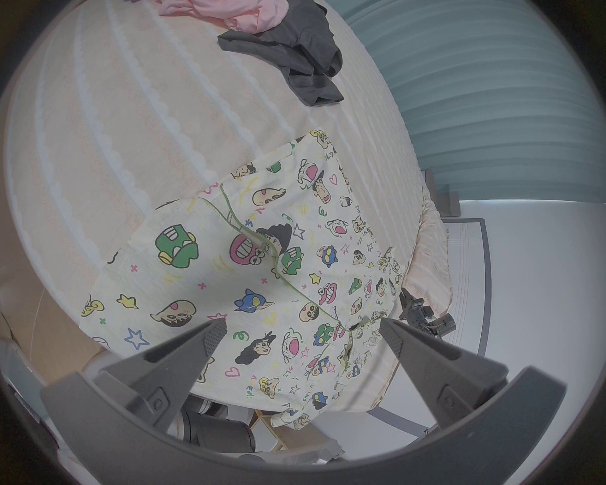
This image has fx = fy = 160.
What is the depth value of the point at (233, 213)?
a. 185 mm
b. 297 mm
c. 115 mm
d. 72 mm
a
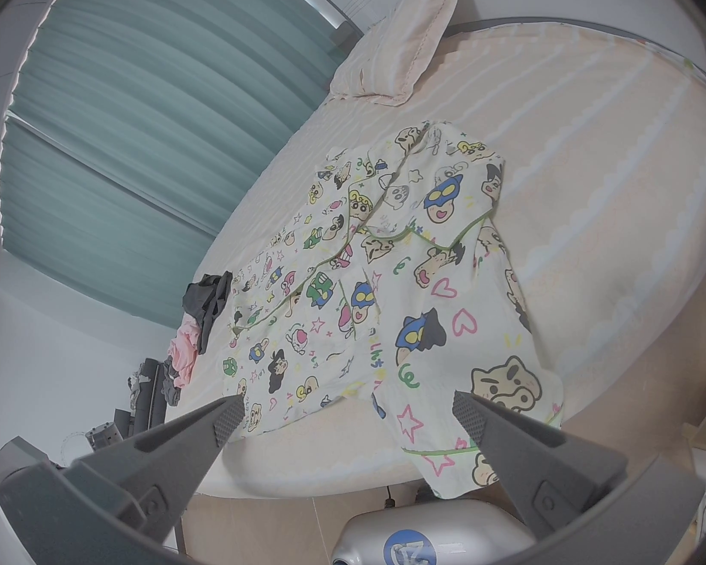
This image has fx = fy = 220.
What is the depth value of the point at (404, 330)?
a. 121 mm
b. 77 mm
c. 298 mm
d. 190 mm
d
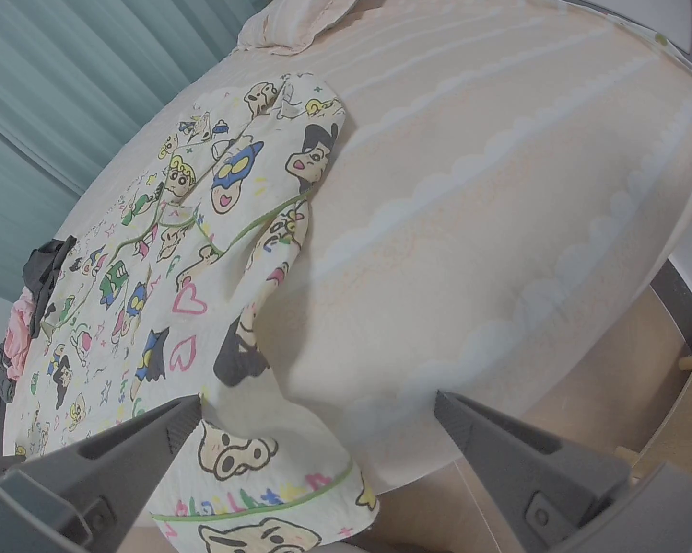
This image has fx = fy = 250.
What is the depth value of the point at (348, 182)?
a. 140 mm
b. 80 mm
a
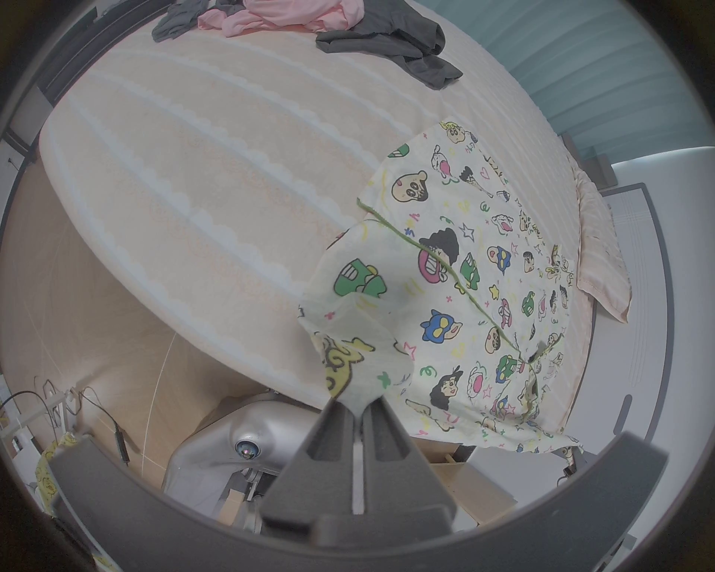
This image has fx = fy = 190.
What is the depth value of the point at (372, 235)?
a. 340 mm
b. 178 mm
b
